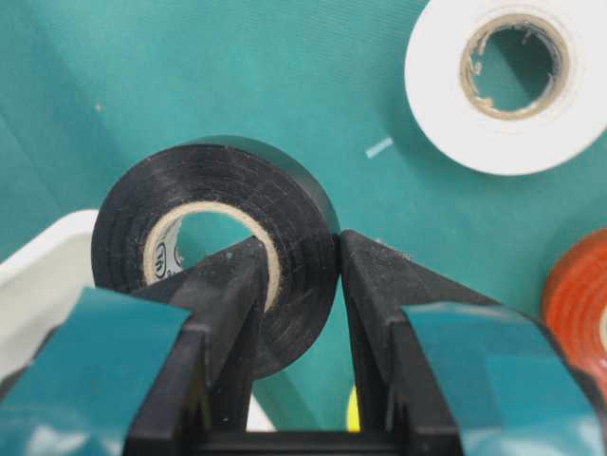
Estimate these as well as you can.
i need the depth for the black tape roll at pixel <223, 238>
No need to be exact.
11 inches
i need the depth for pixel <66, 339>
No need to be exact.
3 inches
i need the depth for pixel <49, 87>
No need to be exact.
11 inches
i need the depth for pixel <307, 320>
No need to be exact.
6 inches
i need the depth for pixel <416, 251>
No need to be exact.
10 inches
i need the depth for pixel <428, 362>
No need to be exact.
3 inches
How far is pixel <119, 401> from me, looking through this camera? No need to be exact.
3 inches
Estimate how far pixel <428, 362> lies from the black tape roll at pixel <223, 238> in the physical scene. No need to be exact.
8 inches
